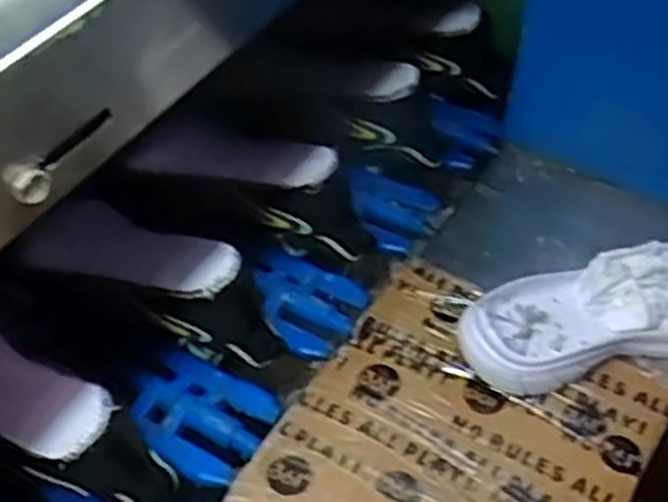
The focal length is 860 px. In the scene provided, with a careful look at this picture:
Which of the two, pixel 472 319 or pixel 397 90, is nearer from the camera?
pixel 472 319

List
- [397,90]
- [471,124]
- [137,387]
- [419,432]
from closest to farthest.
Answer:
[419,432], [137,387], [397,90], [471,124]

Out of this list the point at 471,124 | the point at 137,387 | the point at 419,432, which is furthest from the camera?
the point at 471,124

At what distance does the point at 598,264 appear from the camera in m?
0.710

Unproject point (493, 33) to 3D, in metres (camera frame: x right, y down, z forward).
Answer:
(0.163, -0.222, 0.882)

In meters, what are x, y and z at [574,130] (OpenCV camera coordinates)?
(0.271, -0.136, 0.967)

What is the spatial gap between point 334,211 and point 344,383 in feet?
0.508

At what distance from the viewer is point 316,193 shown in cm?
73.5

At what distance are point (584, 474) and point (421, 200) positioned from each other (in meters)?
0.337

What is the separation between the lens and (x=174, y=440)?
2.239ft

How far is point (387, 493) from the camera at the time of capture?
62.0cm

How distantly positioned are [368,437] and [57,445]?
0.726ft

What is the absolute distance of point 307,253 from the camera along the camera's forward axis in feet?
2.680

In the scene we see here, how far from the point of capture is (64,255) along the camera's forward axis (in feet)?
2.341

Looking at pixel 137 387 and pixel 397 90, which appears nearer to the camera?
pixel 137 387

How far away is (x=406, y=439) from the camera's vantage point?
0.647 m

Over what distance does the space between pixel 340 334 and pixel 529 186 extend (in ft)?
0.785

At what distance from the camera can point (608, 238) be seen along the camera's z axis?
31.61 inches

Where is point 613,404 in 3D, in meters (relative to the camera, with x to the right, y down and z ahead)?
(0.221, 0.121, 0.673)

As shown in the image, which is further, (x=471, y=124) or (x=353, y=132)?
(x=471, y=124)

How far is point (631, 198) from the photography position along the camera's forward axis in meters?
0.825

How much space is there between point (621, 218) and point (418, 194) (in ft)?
0.654

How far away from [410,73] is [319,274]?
0.687 feet
